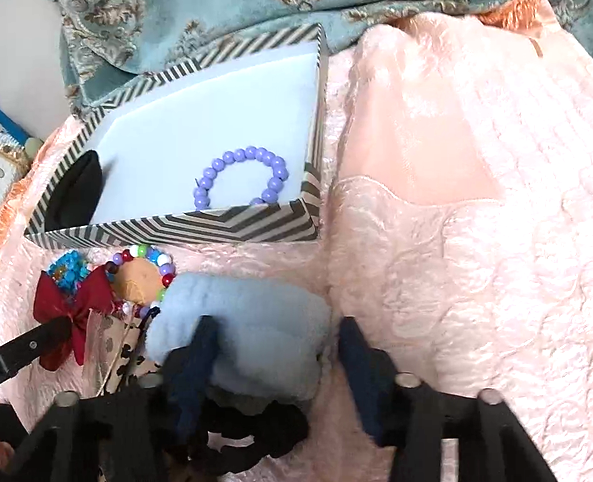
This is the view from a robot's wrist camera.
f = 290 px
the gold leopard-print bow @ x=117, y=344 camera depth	5 inches
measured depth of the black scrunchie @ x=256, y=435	4 inches
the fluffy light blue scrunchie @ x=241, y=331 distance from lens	4 inches
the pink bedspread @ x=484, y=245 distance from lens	5 inches
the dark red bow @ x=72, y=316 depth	6 inches
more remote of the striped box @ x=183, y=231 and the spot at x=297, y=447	the striped box @ x=183, y=231
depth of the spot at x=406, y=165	6 inches
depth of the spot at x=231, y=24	12 inches
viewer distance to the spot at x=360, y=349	4 inches
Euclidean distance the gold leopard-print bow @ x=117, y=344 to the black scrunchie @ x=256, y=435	3 inches
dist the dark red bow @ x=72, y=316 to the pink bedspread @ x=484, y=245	10 inches
